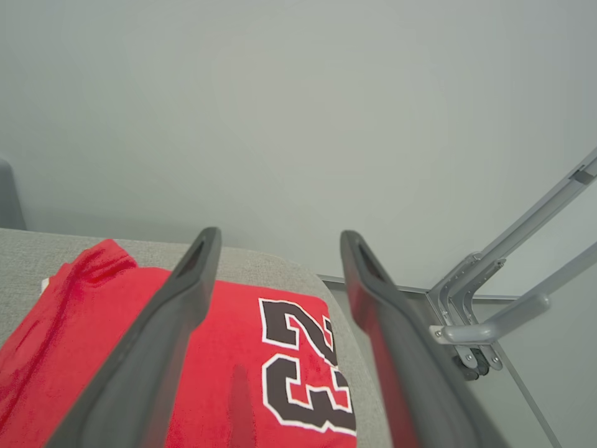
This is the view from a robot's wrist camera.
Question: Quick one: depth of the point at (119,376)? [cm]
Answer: about 5.7 centimeters

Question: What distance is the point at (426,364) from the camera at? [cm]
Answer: about 6.4 centimeters

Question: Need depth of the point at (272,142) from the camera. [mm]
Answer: about 484 millimeters

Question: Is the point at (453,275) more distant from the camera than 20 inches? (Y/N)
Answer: Y

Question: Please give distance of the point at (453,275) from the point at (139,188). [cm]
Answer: about 76.1 centimeters

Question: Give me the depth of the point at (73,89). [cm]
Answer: about 36.5 centimeters

